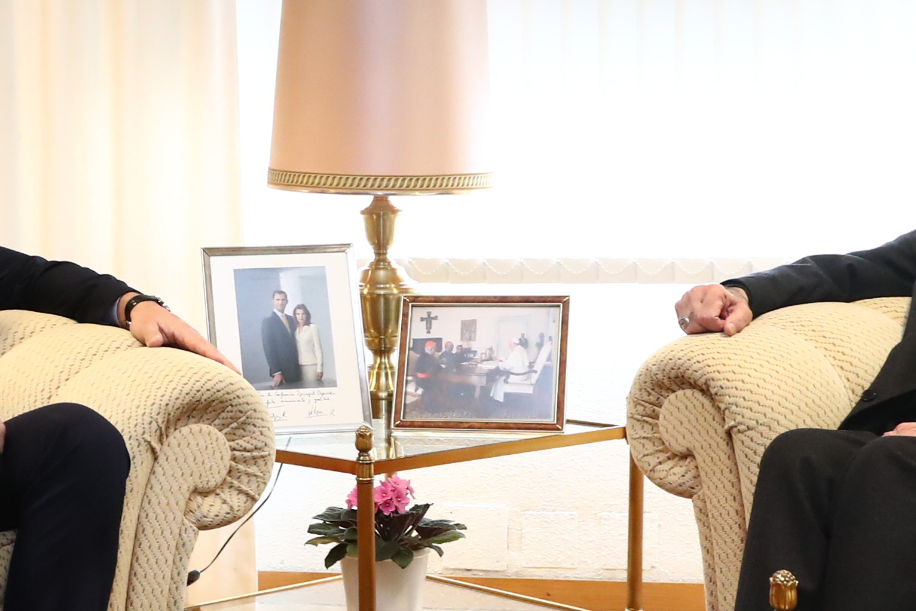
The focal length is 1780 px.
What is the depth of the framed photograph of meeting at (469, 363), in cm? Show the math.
Endpoints: (397, 363), (566, 361)
True span ≈ 30.9 cm
Span in pixels = √((566 − 397)² + (363 − 361)²) = 169 px
Depth = focal length × true span ÷ span in pixels = 1780 × 30.9 ÷ 169 = 325.5 cm
